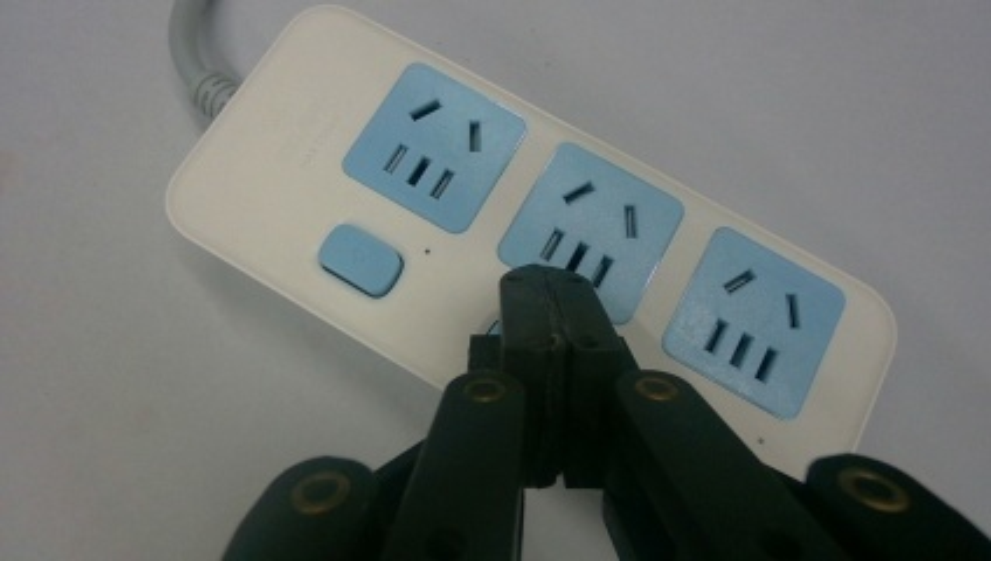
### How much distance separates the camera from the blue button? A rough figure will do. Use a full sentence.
The photo places the blue button at a depth of 4 inches.

